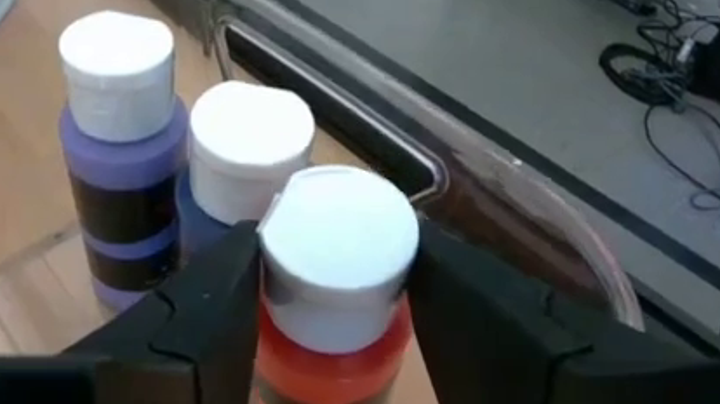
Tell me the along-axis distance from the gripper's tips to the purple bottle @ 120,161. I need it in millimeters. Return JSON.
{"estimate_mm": 28}

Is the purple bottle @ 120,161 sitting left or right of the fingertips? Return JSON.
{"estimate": "left"}

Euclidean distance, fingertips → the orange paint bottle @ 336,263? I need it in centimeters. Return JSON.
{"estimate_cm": 1.9}

